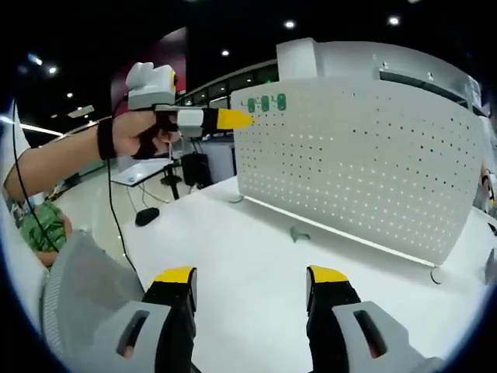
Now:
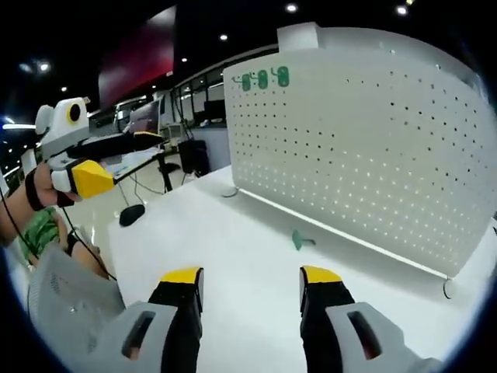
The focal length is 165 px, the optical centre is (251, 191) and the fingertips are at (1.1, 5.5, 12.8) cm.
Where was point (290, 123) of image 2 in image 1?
[287, 140]
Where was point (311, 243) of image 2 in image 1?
[306, 237]
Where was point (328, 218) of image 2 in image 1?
[328, 220]
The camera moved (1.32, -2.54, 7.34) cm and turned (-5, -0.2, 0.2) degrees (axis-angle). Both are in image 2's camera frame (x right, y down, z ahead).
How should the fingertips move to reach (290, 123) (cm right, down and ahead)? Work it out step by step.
In image 1: (287, 140)
Lens distortion: small
Without the rotation = (287, 140) rotated by (5, 0.2, -0.2) degrees = (289, 124)
Parallax in x = 289 − 290 = -1 px, too small to triangulate
Estimated depth ≈ 30.3 cm
Right of the camera ≈ 7.8 cm
Down from the camera ≈ -13.6 cm
From the fingertips = (right, down, depth) − fingertips = (7.8, -13.6, 30.3) − (1.1, 5.5, 12.8) = (6.7, -19.1, 17.5) cm
Between the fingers? no
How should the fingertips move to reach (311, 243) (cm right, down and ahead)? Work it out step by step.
In image 1: (306, 237)
Lens distortion: small
Without the rotation = (306, 237) rotated by (5, 0.2, -0.2) degrees = (306, 222)
Parallax in y = 222 − 243 = -21 px
Pixels from centre = 222 − 191 = 31 px
Depth = (focal length × move down − pixels from centre × move ahead) / parallax = (165 × (-2.54) − 31 × 7.34) / (-21) = (-419.1 − 227.54) / (-21) = -646.64 / (-21) = 30.8 cm
Right of the camera ≈ 12.2 cm
Down from the camera ≈ 10.6 cm
From the fingertips = (right, down, depth) − fingertips = (12.2, 10.6, 30.8) − (1.1, 5.5, 12.8) = (11.1, 5.1, 18.0) cm
Between the fingers? no
